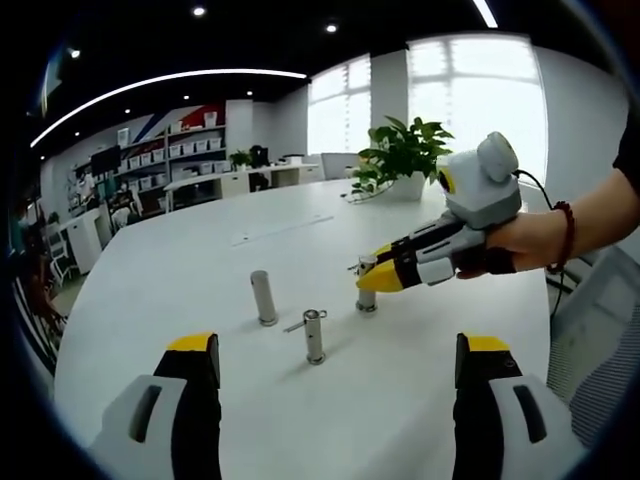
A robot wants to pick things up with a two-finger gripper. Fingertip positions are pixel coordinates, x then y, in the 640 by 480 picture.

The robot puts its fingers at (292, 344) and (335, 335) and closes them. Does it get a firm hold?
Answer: Yes

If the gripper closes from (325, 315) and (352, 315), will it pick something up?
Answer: No

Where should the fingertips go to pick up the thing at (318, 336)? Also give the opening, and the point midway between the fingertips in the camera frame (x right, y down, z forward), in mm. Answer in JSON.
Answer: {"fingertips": [[292, 339], [335, 337]], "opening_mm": 38, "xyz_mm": [-17, 83, 172]}

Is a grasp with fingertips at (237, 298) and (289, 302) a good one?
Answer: Yes

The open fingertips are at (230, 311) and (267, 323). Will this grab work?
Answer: No

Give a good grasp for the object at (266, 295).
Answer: [[246, 301], [281, 294]]

